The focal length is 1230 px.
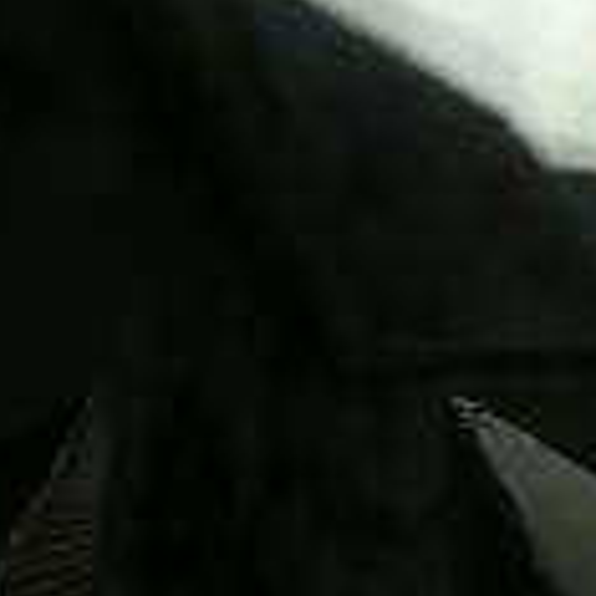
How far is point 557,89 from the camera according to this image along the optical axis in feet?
1.607

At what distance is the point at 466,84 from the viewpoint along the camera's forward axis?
0.437 meters

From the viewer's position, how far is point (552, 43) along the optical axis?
1.568 ft

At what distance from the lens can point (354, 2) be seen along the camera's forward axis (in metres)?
0.384

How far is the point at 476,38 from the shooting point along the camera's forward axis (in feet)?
1.438

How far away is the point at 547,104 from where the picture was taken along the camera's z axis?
1.597ft

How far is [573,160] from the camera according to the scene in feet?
1.656

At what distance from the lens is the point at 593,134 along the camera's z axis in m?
0.514
